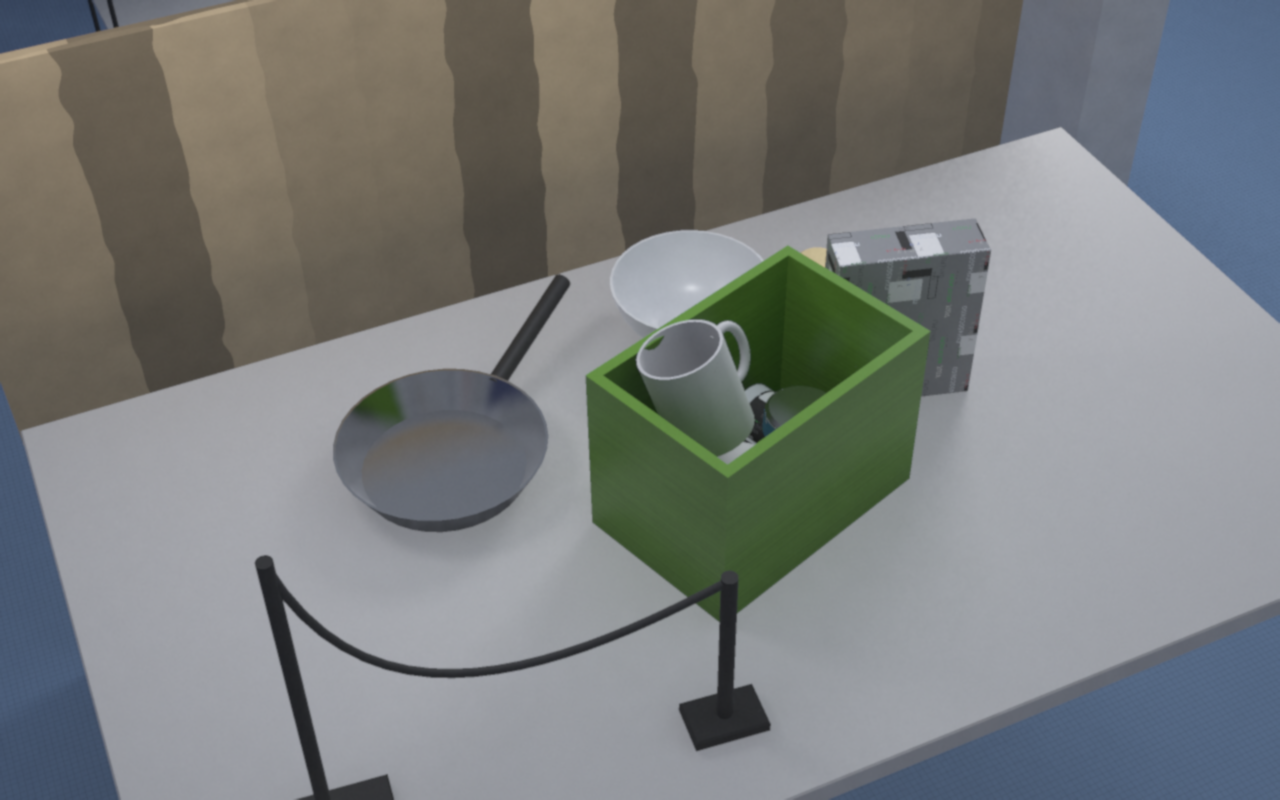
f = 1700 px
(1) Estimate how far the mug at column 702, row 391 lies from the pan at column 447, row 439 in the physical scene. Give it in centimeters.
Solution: Looks like 39 cm.
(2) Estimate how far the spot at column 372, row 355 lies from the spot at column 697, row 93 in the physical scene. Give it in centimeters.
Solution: Looks like 57 cm.
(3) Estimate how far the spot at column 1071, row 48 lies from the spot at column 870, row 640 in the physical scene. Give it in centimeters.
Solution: Looks like 152 cm.
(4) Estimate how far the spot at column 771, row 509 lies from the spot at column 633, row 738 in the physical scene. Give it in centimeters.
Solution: Looks like 26 cm.
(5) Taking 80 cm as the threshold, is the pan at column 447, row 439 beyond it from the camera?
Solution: yes
